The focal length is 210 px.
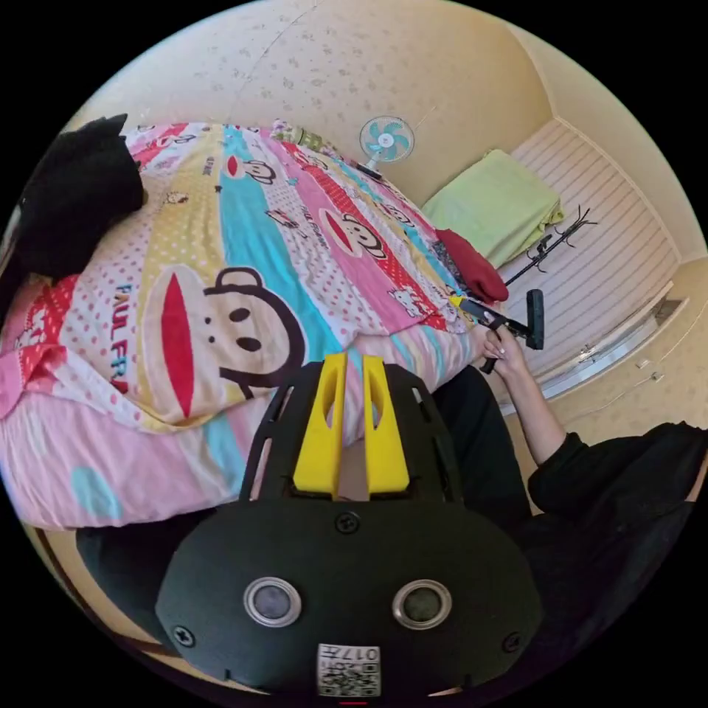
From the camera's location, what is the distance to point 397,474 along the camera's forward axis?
0.064 meters

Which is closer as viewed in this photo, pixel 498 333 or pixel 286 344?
pixel 286 344

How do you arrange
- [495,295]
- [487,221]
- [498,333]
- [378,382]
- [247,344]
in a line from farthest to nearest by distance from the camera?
1. [487,221]
2. [495,295]
3. [498,333]
4. [247,344]
5. [378,382]

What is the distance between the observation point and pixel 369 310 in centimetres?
30.0

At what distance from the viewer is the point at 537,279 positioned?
1454 millimetres

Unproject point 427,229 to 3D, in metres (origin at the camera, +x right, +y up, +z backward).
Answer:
(0.338, 0.643, -0.862)

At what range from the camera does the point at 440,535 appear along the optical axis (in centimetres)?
4.1

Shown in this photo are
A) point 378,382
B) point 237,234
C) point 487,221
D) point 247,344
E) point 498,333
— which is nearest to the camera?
point 378,382

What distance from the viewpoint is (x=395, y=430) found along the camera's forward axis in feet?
0.257

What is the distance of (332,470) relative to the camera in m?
0.064

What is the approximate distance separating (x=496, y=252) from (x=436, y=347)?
191.7cm

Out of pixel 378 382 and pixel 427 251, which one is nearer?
pixel 378 382

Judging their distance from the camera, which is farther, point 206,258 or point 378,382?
point 206,258

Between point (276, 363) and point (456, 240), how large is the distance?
0.868 meters

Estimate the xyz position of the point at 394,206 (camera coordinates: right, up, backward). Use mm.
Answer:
(172, 741, -825)

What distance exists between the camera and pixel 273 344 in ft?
0.636

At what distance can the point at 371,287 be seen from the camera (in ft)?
1.147

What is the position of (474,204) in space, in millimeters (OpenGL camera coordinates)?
(1089, 1467, -1424)

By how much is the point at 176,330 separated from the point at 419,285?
463 millimetres

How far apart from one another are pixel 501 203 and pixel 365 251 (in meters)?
1.937

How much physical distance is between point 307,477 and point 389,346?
23.5 cm

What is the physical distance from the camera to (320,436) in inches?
2.96

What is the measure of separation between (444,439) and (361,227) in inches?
22.10
